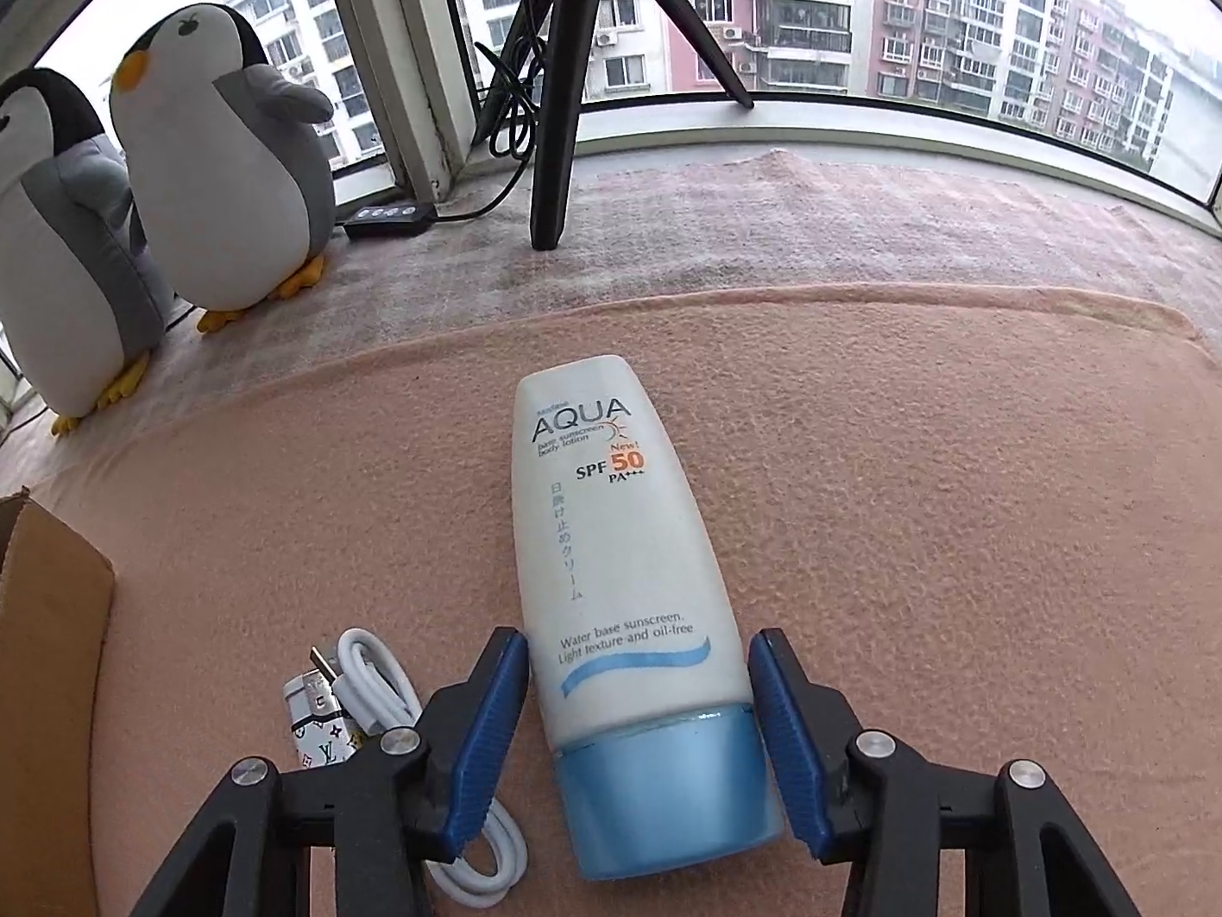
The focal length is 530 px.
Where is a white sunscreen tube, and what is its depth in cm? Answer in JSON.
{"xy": [645, 699], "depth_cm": 9.7}
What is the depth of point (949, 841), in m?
0.06
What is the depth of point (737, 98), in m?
0.28
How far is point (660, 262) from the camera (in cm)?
22.0
